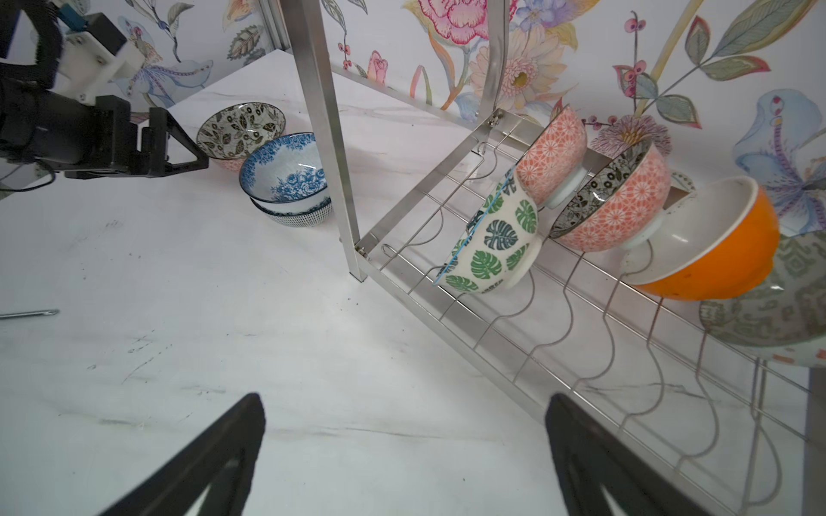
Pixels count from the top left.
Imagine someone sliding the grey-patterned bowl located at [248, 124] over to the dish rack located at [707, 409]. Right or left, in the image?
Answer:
right
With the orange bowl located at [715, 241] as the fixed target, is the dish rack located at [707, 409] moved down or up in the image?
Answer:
up
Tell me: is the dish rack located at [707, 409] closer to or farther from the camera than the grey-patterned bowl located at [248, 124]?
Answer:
closer
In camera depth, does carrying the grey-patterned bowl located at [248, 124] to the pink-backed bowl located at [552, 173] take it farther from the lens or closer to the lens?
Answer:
closer
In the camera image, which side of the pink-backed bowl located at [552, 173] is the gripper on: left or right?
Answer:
left
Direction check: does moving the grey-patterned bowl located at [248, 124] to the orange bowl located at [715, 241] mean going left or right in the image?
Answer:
right
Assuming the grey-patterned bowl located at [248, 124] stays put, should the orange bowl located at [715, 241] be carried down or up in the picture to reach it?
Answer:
up
